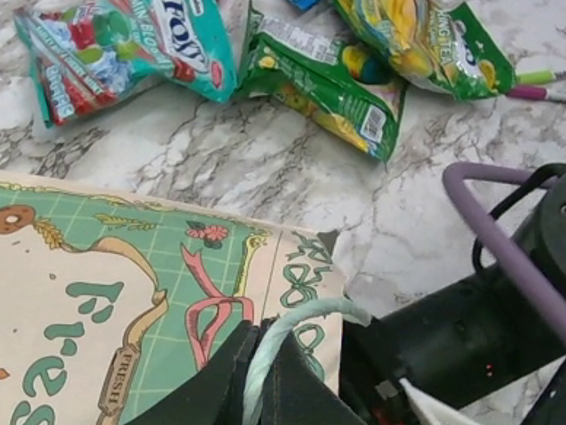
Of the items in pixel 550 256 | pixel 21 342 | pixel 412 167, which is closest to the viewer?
pixel 550 256

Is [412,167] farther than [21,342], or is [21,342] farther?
[412,167]

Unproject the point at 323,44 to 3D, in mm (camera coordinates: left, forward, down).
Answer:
(-35, 510, -144)

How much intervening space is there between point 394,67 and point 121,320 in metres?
0.345

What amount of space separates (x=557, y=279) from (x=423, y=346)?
0.241 feet

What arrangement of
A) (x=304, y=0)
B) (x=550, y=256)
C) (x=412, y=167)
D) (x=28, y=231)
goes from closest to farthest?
(x=550, y=256) < (x=28, y=231) < (x=412, y=167) < (x=304, y=0)

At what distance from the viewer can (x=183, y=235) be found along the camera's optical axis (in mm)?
269

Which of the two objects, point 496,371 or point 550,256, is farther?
point 496,371

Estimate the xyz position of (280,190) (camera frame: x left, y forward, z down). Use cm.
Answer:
(0.2, 45.6, -1.6)

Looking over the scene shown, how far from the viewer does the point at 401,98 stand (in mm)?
526

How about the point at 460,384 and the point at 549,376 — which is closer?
the point at 460,384

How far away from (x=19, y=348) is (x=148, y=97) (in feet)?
0.923

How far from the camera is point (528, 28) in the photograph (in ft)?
2.057

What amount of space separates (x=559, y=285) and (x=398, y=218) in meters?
0.270

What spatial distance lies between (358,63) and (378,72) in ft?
0.067

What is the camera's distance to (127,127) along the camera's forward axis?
457 mm

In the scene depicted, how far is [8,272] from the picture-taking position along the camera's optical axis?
0.262m

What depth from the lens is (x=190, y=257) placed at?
0.262 metres

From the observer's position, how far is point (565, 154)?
0.543 m

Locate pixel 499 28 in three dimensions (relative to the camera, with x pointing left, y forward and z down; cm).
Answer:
(-22.9, 61.6, -19.3)

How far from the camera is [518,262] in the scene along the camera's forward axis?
175mm

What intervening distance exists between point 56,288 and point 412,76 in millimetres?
355

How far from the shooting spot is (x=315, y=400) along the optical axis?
0.288 feet
